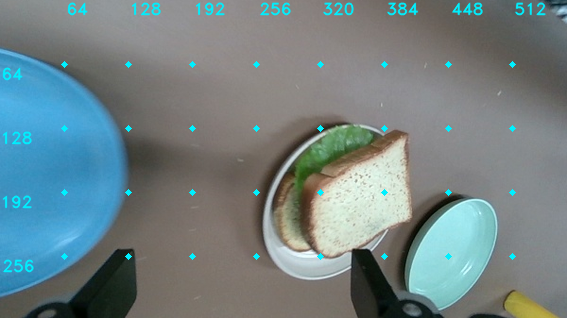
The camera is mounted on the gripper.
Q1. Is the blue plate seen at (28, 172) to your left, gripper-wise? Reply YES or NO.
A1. YES

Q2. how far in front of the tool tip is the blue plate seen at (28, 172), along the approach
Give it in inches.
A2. 5.1

